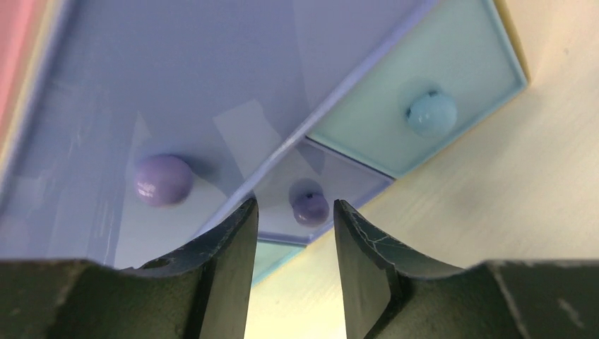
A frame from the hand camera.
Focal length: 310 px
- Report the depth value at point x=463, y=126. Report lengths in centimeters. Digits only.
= 14.9
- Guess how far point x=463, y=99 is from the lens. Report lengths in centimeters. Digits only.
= 13.2
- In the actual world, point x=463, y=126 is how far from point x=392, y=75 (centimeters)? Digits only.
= 6.4
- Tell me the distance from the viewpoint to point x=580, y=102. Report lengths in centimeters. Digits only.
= 12.3
